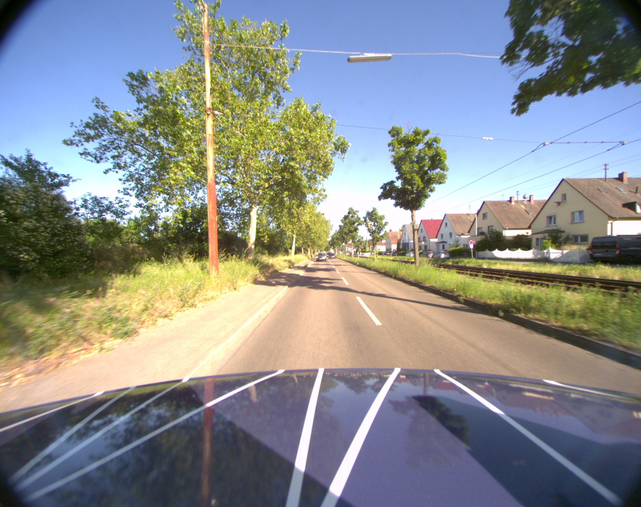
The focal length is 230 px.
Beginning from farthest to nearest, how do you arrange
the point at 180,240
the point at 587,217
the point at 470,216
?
the point at 470,216 > the point at 587,217 > the point at 180,240

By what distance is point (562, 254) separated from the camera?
23.1 m

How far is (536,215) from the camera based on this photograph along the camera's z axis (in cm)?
3927

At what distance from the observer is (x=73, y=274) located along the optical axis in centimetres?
903

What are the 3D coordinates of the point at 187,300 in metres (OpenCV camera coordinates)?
(-3.54, 1.17, 5.91)

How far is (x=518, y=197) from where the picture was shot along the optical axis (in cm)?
4156

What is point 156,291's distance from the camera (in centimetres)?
545

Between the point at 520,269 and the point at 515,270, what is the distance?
30 cm

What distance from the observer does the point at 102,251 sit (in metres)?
10.8

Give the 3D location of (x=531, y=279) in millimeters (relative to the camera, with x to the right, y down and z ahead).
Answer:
(10651, 1216, 11458)

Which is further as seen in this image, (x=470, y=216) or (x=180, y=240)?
(x=470, y=216)

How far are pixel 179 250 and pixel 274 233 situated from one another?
64.8 ft

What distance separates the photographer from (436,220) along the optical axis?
68.7 meters

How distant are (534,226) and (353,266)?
94.7 feet

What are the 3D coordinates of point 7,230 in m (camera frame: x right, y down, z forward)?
(-10.55, -0.86, 7.55)

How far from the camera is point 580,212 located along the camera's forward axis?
27008 mm

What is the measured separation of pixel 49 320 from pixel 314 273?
48.6 ft

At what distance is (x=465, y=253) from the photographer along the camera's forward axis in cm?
3917

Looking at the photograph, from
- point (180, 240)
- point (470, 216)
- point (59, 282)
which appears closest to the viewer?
point (59, 282)

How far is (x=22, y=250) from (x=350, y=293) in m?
11.4

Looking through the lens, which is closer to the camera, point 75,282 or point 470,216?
point 75,282

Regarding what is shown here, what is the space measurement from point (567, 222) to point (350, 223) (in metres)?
29.2

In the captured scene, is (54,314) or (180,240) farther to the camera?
(180,240)
